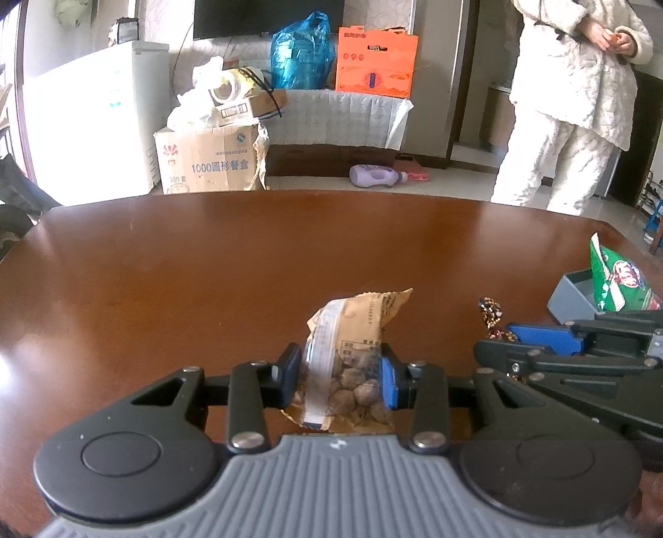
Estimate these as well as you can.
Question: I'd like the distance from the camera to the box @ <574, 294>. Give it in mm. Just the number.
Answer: 218

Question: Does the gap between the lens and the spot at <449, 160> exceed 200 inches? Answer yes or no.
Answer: no

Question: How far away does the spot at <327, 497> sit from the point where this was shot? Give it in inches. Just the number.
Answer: 1.8

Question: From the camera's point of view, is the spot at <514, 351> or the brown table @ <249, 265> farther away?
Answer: brown table @ <249, 265>

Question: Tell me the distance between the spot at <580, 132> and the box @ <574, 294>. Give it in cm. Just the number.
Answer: 103.9

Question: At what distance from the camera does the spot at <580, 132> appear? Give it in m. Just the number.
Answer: 0.777

